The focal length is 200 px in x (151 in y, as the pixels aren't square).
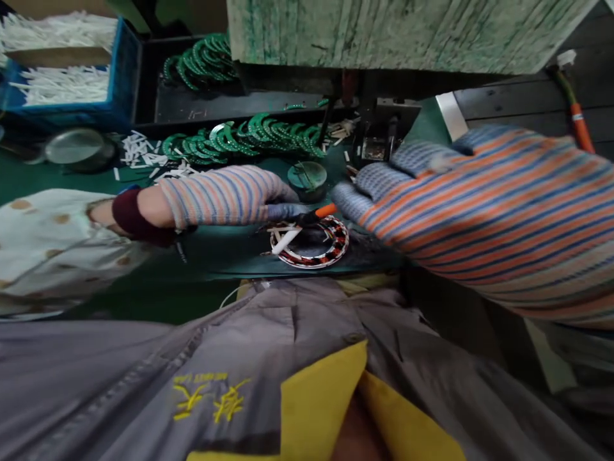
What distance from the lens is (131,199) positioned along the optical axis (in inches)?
5.25

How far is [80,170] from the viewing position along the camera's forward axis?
361 mm

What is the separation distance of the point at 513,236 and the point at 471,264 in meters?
0.021

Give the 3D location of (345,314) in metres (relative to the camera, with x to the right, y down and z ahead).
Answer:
(0.048, 0.142, 0.264)

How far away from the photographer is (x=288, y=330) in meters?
0.213

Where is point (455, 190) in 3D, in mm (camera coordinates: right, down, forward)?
(60, -21, 88)

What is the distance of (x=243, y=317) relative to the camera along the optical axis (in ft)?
0.740

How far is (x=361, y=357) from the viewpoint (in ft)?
0.551

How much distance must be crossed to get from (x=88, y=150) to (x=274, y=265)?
441 millimetres

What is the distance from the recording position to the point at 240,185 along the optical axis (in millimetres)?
164

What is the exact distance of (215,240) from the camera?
1.163ft

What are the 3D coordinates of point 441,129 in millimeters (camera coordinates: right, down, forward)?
(254, -254, 409)

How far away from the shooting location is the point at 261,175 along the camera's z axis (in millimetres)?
179

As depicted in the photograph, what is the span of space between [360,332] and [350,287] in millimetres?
232

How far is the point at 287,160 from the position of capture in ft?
1.349
